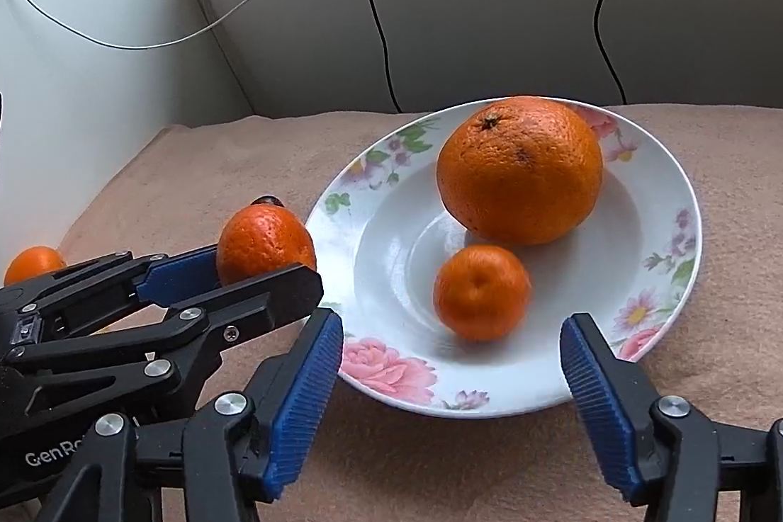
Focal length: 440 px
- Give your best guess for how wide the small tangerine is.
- about 37 mm
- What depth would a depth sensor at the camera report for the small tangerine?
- about 153 mm
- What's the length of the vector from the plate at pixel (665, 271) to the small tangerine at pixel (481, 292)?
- about 70 mm
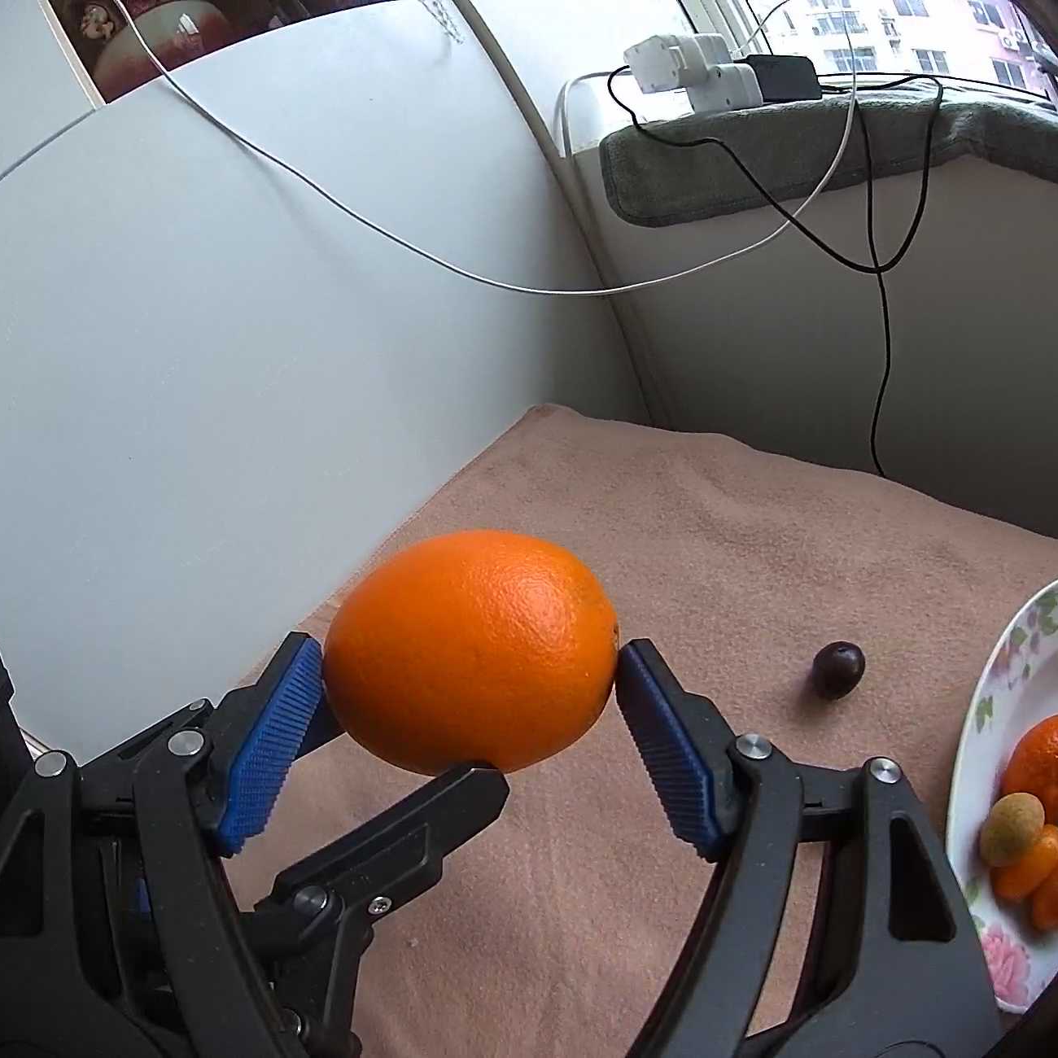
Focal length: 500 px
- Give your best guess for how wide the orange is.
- about 68 mm
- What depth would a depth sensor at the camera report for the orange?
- about 97 mm
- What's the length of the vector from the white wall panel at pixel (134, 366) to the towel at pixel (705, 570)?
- about 334 mm
